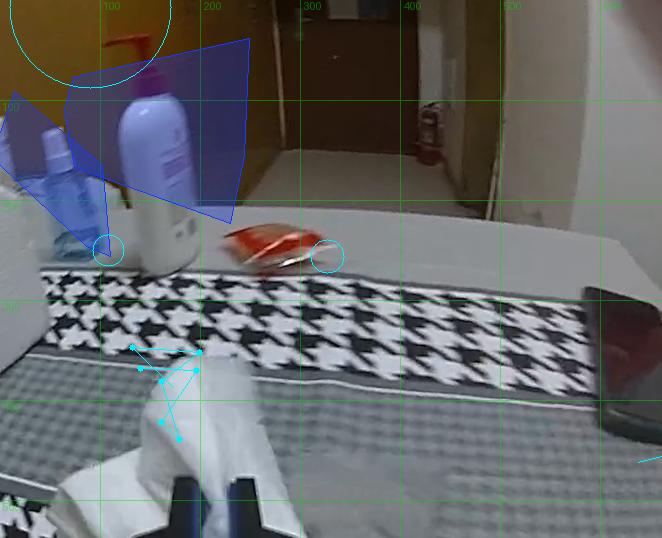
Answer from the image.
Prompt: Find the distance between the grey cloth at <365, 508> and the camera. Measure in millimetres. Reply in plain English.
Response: 172 millimetres or so.

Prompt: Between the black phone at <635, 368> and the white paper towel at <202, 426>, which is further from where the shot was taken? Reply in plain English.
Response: Farther: the black phone

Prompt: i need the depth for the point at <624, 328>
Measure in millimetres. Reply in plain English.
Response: Depth: 334 millimetres.

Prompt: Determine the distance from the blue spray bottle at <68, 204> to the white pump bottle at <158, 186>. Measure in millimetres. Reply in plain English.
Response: My estimate is 114 millimetres.

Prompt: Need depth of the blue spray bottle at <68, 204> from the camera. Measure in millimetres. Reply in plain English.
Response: The depth is 416 millimetres.

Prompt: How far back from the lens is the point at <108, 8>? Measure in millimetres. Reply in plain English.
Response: 1233 millimetres, roughly.

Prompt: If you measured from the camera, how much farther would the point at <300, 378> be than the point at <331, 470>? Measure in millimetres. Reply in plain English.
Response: The point at <300, 378> is farther by 95 millimetres.

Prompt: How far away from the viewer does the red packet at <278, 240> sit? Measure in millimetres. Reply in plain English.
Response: About 405 millimetres from the camera.

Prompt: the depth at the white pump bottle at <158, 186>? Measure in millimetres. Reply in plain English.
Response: It's 371 millimetres away.

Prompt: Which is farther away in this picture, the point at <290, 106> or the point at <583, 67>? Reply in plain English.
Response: The point at <290, 106>, I'd say.

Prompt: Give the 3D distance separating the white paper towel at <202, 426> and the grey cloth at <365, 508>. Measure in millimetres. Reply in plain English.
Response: 83 millimetres or so.

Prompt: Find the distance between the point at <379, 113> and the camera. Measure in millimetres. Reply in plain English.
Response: 3762 millimetres or so.

